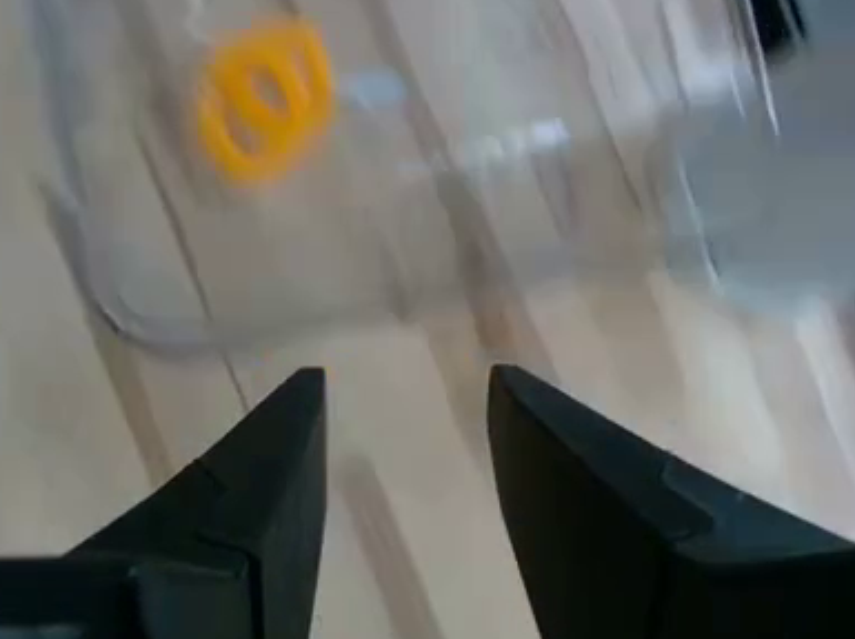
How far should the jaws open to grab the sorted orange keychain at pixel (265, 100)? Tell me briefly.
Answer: The sorted orange keychain at pixel (265, 100) has a width of 61 millimeters.
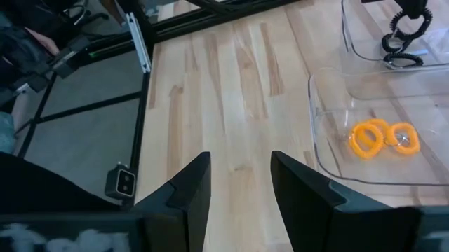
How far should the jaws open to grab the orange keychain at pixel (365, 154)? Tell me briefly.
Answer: The orange keychain at pixel (365, 154) has a width of 48 millimeters.
